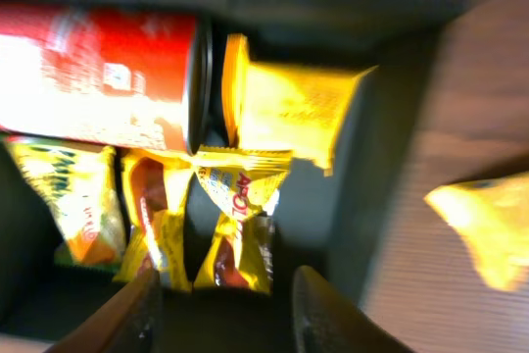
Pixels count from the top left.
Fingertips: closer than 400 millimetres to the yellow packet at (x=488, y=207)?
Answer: Yes
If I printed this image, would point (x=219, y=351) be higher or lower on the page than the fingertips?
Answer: Lower
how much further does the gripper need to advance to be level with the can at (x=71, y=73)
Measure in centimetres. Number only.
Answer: 6.5
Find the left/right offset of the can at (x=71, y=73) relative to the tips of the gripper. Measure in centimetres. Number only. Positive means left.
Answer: 6.4
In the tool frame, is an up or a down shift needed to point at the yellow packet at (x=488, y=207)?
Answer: down
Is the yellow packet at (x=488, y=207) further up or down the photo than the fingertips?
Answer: Up
